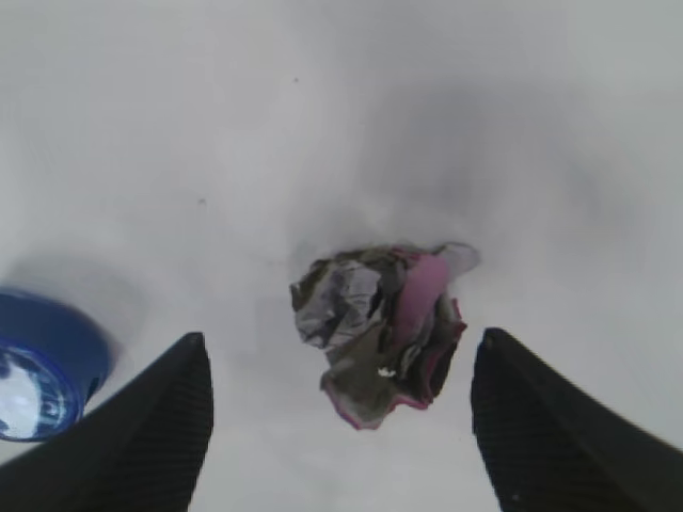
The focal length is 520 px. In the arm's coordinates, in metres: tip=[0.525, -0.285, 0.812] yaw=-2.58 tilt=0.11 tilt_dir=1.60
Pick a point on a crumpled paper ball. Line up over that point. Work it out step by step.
Crumpled paper ball: pixel (384, 326)
Where the gripper would land: (339, 346)
Offset right in the image ≈ 0.010 m
Offset up in the image ≈ 0.007 m
Image right, in the arm's axes = (cos(yaw), sin(yaw)) = (cos(-2.58), sin(-2.58)) = (-0.846, -0.533)
Image up, in the arm's axes = (-sin(yaw), cos(yaw)) = (0.533, -0.846)
Move = offset right · image right + offset up · image up = 0.010 · (-0.846, -0.533) + 0.007 · (0.533, -0.846) = (-0.005, -0.011) m
Goal = tip + move = (0.525, -0.285) + (-0.005, -0.011) = (0.520, -0.296) m
Distance to move = √((-0.005)² + (-0.011)²) = 0.012 m
Lined up before moving (within 0.02 m)? 0.012 < 0.02, so yes
